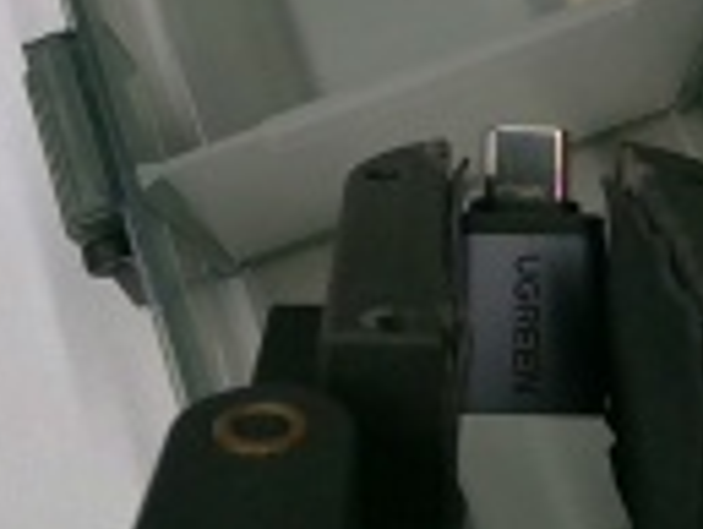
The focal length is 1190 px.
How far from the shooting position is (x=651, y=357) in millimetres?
86

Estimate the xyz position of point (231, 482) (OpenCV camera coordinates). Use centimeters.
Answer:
(-0.7, 1.2, 6.8)

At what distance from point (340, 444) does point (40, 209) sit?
3.80 inches

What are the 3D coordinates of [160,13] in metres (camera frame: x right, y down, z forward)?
(-0.026, -0.034, 0.159)

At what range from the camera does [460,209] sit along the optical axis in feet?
0.341

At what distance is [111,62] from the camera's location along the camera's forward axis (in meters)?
0.118

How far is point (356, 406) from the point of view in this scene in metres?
0.077

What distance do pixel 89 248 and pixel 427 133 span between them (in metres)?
0.040

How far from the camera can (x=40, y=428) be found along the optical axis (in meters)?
0.151

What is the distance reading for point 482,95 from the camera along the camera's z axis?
0.320ft

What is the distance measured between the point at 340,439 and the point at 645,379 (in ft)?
0.091

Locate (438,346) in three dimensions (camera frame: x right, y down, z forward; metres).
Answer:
(0.006, 0.005, 0.077)

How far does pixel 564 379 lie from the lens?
0.337ft

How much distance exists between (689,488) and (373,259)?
0.088 ft

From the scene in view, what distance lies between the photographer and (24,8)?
163mm

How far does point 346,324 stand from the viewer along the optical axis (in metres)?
0.078
